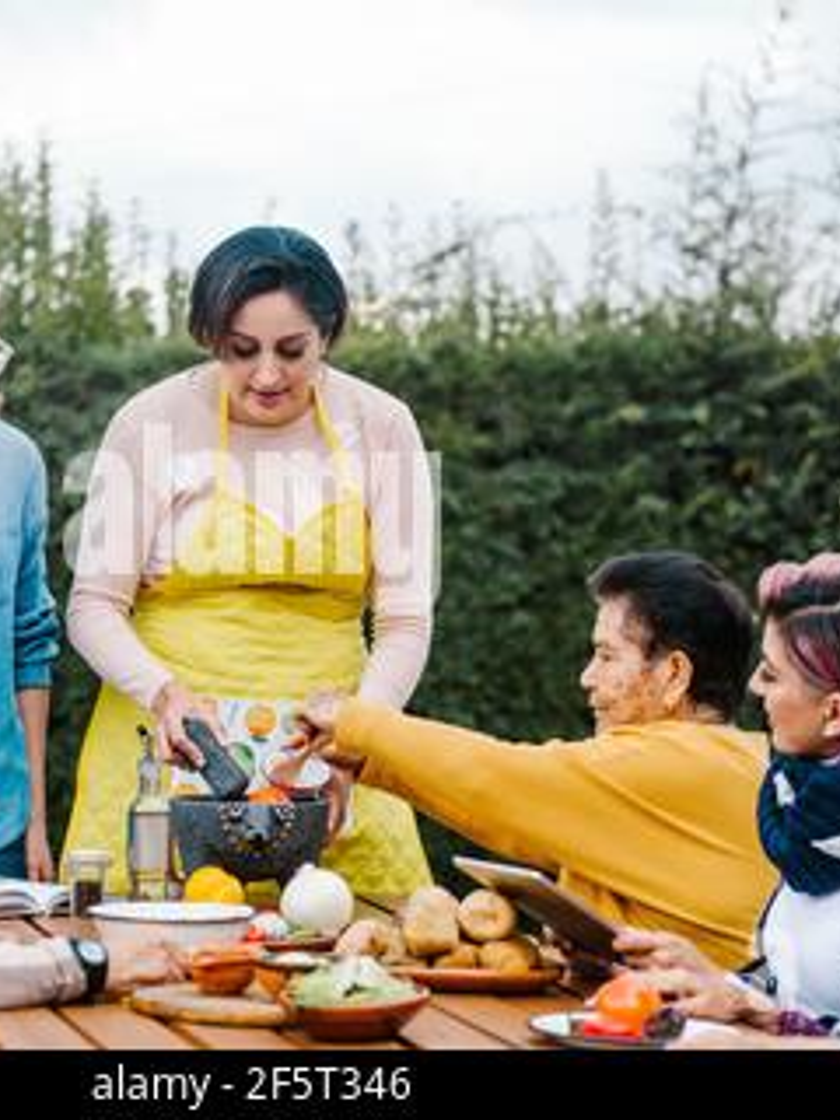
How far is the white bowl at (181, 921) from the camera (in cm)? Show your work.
Endpoints: (89, 918), (249, 926)
Physical size ~ 23.6 cm
Apparent size = sqrt((249 - 89)**2 + (926 - 918)**2) = 160 px
Focal length ~ 2350 px
Depth = focal length * physical size / apparent size = 2350 * 23.6 / 160 = 346.6 cm
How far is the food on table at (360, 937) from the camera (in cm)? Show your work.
Endpoints: (334, 944), (393, 944)
Physical size ~ 8.3 cm
Apparent size = 393 - 334 = 59 px
Depth = focal length * physical size / apparent size = 2350 * 8.3 / 59 = 330.6 cm
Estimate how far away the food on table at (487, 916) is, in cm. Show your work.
Endpoints: (457, 916), (518, 916)
Physical size ~ 8.4 cm
Apparent size = 518 - 457 = 61 px
Depth = focal length * physical size / apparent size = 2350 * 8.4 / 61 = 323.6 cm
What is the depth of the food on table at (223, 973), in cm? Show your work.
Endpoints: (188, 970), (256, 970)
Physical size ~ 8.9 cm
Apparent size = 256 - 188 = 68 px
Depth = focal length * physical size / apparent size = 2350 * 8.9 / 68 = 307.6 cm
